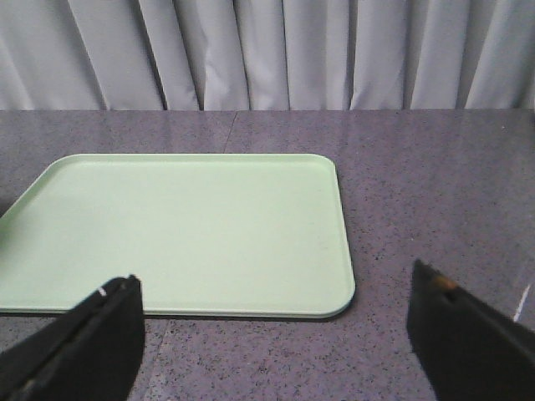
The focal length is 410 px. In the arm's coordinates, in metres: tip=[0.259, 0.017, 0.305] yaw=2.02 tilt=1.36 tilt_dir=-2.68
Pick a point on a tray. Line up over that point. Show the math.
Tray: pixel (221, 234)
Where the gripper would land: below the image
Offset right in the image ≈ -0.063 m
Offset up in the image ≈ 0.263 m
Image right, in the arm's axes = (cos(yaw), sin(yaw)) = (cos(2.02), sin(2.02)) = (-0.434, 0.901)
Image up, in the arm's axes = (-sin(yaw), cos(yaw)) = (-0.901, -0.434)
Move = offset right * image right + offset up * image up = -0.063 * (-0.434, 0.901) + 0.263 * (-0.901, -0.434) = (-0.210, -0.171) m
Target = tip + move = (0.259, 0.017) + (-0.210, -0.171) = (0.049, -0.154) m
Length of the move = sqrt((-0.210)^2 + (-0.171)^2) = 0.271 m
Lined up before moving (within 0.02 m)? 0.271 >= 0.02, so no
